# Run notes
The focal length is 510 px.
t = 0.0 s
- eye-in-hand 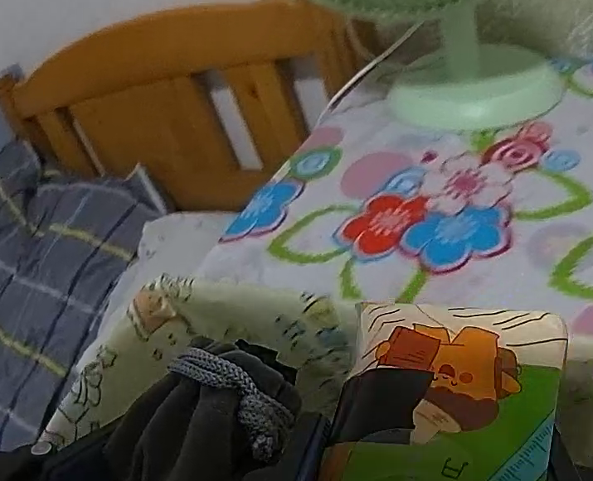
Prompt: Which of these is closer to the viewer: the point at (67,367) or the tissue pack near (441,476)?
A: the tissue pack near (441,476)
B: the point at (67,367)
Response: A

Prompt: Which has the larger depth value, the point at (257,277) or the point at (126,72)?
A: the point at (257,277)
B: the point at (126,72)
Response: B

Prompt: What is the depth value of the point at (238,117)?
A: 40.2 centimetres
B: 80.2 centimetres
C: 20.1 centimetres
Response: B

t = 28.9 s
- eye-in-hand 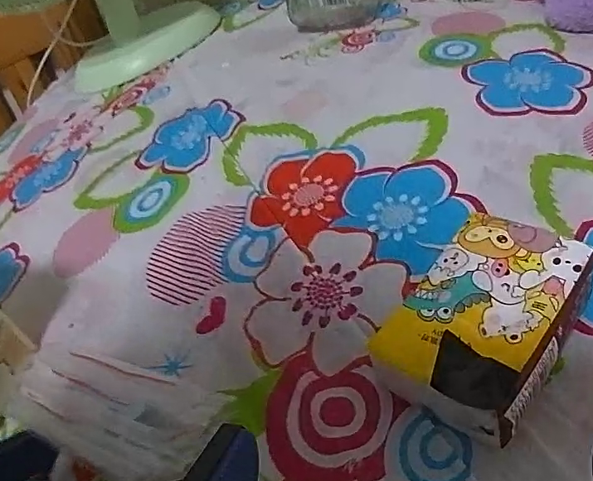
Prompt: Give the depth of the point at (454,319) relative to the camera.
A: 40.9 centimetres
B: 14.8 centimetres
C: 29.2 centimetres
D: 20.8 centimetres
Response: B

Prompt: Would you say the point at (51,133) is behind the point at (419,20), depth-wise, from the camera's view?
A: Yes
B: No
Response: A

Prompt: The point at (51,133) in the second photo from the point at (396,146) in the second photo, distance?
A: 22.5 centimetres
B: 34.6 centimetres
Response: B

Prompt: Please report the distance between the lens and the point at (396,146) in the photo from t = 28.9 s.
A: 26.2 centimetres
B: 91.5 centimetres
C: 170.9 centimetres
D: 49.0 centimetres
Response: A

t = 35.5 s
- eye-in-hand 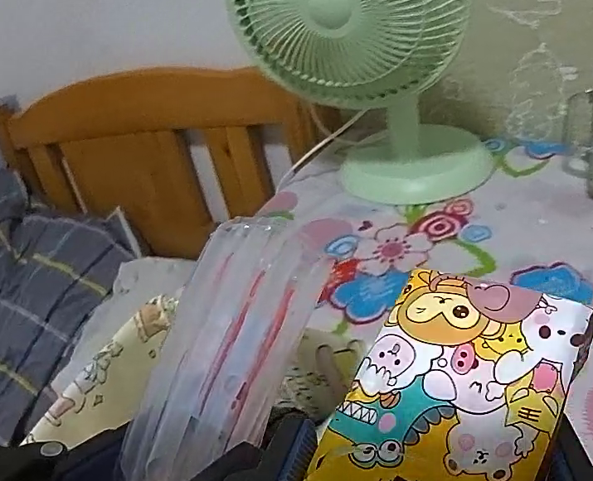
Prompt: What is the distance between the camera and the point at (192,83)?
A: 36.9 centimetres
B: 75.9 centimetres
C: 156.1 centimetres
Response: B

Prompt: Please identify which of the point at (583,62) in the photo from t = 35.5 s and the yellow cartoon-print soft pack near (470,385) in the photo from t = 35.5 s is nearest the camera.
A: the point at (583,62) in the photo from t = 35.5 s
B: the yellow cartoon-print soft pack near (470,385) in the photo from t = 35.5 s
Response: B

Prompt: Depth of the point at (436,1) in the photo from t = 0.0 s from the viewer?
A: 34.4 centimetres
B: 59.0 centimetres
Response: A

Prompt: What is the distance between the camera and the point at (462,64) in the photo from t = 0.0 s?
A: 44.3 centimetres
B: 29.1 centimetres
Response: A

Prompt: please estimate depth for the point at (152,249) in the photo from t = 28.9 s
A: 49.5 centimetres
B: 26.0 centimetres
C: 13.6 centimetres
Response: B

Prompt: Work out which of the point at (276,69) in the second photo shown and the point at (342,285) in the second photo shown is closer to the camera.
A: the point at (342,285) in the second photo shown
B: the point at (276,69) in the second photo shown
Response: A

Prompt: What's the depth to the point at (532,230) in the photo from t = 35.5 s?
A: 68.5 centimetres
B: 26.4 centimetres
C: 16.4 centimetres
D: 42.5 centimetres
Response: D

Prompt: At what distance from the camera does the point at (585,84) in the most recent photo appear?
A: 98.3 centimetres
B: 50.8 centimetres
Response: B

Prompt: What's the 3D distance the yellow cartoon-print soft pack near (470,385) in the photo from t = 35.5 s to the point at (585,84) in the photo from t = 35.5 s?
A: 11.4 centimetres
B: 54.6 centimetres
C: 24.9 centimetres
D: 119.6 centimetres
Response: B

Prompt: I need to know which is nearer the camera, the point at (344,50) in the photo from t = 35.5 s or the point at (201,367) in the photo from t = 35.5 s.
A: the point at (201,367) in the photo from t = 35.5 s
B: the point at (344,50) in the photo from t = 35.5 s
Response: A

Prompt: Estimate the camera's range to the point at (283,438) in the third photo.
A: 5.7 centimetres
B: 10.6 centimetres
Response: B

